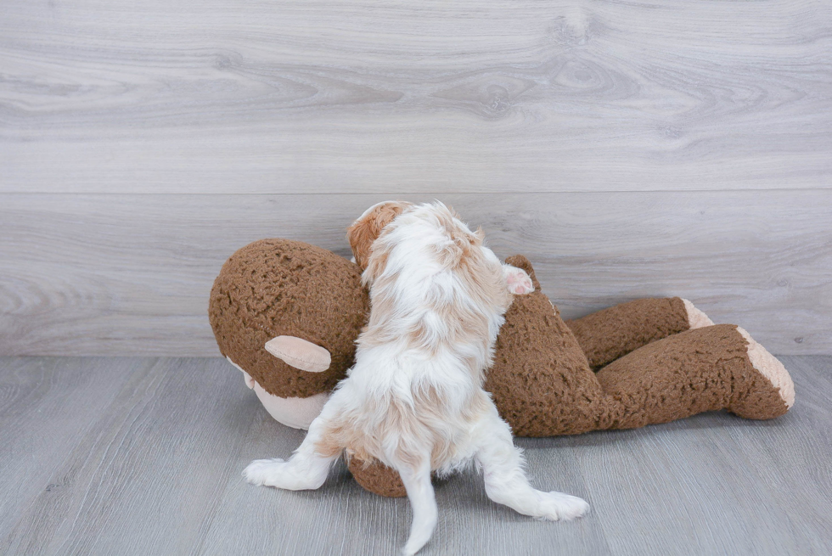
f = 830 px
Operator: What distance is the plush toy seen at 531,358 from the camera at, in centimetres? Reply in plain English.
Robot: Measured from the camera, the plush toy seen at 531,358 is 82.9 cm away.
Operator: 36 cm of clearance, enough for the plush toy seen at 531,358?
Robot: Yes
